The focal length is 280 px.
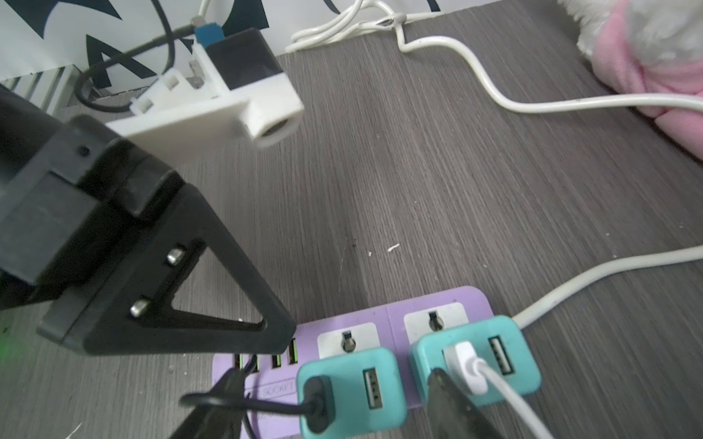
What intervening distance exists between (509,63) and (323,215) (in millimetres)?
228

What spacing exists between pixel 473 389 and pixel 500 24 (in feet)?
1.113

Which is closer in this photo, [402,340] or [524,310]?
[402,340]

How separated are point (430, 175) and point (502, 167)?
57 mm

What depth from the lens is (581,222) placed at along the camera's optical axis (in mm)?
201

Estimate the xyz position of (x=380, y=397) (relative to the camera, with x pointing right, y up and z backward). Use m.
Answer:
(0.011, -0.064, -0.108)

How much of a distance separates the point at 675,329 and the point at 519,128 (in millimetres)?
158

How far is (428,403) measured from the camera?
0.310 feet

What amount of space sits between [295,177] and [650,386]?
258mm

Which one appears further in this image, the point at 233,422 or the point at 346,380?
the point at 346,380

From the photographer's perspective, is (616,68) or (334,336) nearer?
(334,336)

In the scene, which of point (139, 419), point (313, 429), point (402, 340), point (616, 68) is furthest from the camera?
point (616, 68)

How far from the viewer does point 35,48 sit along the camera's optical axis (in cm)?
32.9

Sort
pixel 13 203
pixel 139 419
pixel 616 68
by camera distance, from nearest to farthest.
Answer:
pixel 13 203
pixel 139 419
pixel 616 68

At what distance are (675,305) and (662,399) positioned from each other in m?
0.053

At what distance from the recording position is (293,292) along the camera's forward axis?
0.654ft

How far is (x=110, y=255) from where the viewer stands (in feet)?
0.327

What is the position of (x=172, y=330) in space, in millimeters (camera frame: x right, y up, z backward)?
(-70, -41, -109)

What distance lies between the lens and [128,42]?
1.111ft

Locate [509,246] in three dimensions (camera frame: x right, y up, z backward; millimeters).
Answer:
(110, -18, -199)

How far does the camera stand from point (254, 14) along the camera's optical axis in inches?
13.45

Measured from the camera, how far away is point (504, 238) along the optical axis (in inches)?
7.93

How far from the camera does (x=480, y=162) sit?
23.0 cm
